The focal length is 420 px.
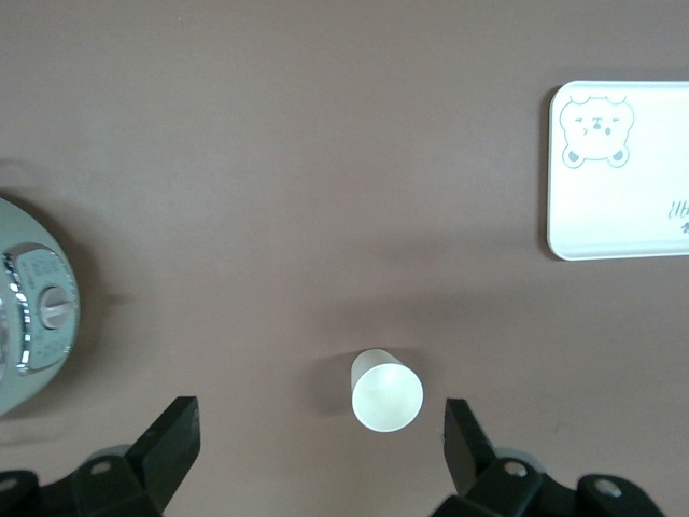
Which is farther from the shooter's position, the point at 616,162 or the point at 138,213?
the point at 616,162

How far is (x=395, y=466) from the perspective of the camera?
54.6 cm

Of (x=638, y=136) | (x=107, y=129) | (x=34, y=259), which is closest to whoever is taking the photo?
(x=34, y=259)

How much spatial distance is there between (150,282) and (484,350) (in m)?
0.42

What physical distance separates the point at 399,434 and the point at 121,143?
48.6cm

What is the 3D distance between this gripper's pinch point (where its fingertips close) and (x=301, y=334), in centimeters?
35.1

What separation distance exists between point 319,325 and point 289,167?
19.3 centimetres

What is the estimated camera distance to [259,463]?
0.52m

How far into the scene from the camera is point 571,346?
0.56 meters

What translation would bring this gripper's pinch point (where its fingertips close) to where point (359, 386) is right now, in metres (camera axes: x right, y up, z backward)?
(0.022, -0.068, -0.278)

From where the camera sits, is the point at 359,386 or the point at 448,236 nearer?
the point at 359,386

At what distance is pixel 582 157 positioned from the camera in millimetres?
528

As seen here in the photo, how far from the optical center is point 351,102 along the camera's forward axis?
48.8 cm

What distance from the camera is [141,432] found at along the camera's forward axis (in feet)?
1.64

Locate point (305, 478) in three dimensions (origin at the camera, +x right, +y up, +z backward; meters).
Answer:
(-0.055, -0.276, -0.532)

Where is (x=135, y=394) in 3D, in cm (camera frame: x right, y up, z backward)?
(-25.4, -15.7, -49.5)

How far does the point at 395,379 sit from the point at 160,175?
0.35m

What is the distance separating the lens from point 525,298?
0.54 metres

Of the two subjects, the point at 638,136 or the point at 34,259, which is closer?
the point at 34,259

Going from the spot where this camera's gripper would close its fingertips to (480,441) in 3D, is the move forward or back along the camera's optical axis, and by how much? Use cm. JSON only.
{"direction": "back", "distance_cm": 4.5}

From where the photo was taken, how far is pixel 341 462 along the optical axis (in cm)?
53.6

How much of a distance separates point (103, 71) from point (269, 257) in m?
0.27

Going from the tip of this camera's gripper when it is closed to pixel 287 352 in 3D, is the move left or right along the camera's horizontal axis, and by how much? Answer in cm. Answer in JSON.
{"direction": "left", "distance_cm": 6.3}

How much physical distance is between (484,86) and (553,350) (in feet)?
1.16

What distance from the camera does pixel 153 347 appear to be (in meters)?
0.49

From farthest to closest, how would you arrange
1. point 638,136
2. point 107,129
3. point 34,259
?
point 638,136
point 107,129
point 34,259

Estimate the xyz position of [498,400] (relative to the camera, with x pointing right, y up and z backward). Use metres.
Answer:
(0.201, -0.182, -0.553)
